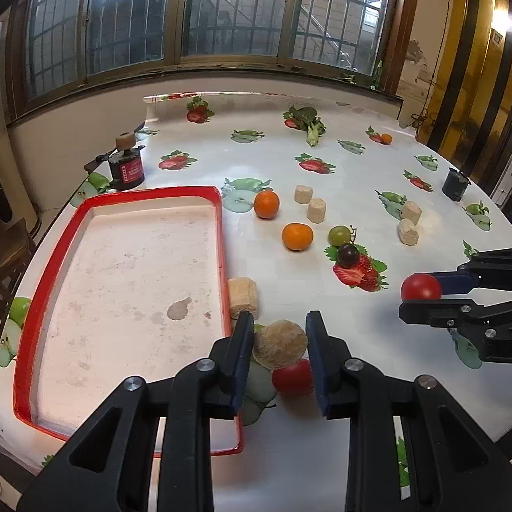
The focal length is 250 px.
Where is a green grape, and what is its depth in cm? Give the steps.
Location: (339, 235)
Edge pixels: (327, 240), (351, 231)
Apparent size = sqrt((351 - 327)^2 + (240 - 231)^2) = 26 px
Physical size: about 3.2 cm
Distance = focal length * physical size / apparent size = 250 * 3.2 / 26 = 30.8 cm
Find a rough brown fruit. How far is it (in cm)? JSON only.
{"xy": [279, 344], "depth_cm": 10.9}
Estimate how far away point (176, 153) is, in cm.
43.9
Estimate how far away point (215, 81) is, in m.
1.067
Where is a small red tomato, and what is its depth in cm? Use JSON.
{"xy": [292, 376], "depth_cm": 16.4}
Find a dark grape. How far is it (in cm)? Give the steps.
Location: (347, 253)
Edge pixels: (342, 267), (353, 244)
Apparent size = sqrt((353 - 342)^2 + (267 - 244)^2) = 25 px
Physical size: about 2.9 cm
Distance = focal length * physical size / apparent size = 250 * 2.9 / 25 = 29.0 cm
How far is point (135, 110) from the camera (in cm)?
107.7
